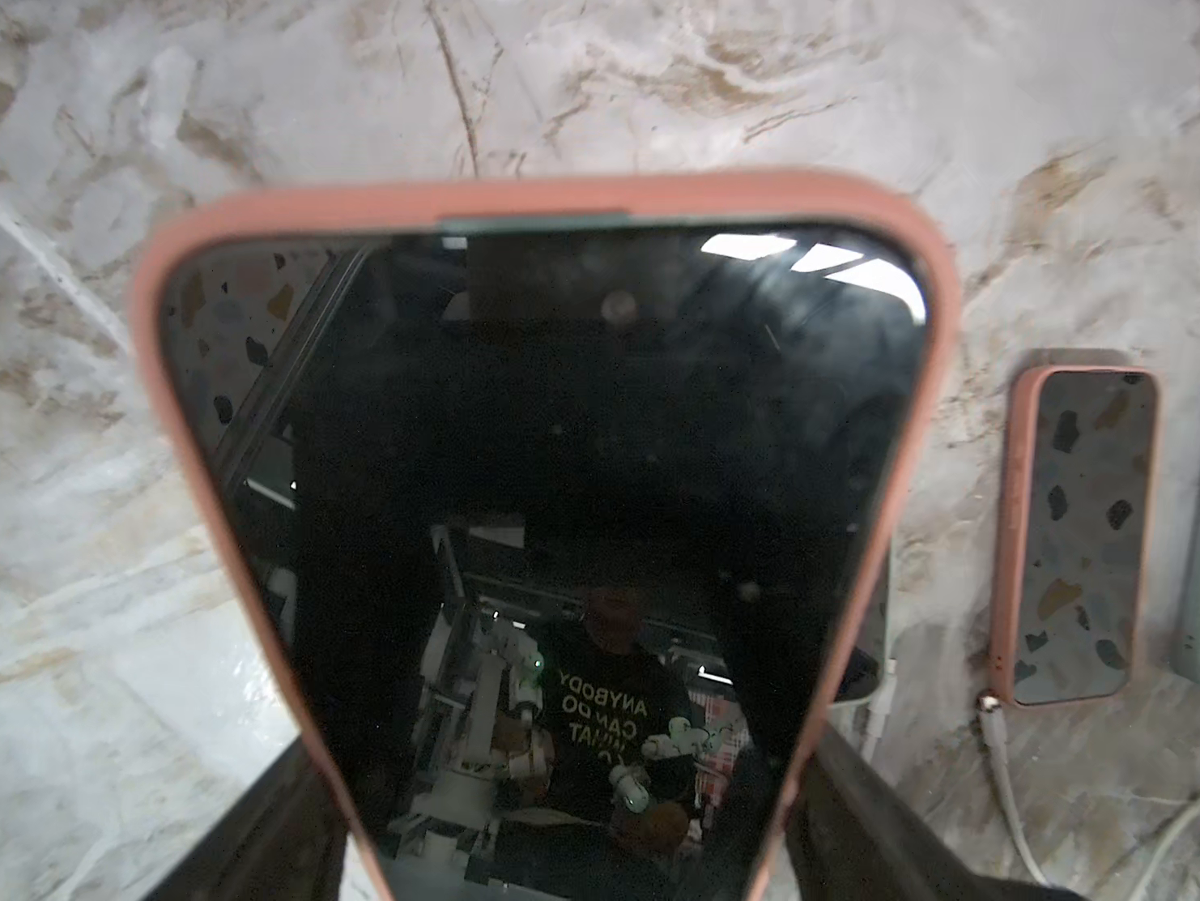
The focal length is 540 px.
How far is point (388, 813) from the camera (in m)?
0.09
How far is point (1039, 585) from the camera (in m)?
0.25
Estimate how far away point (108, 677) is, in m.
0.18
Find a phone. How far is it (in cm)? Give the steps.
Position in the image: (1084, 412)
Edge pixels: (1058, 702), (1088, 366)
Apparent span = √((1088 − 1058)² + (702 − 366)²) = 337 px
True span ≈ 14.6 cm
Depth = focal length × true span / apparent span = 540 × 14.6 / 337 = 23.4 cm
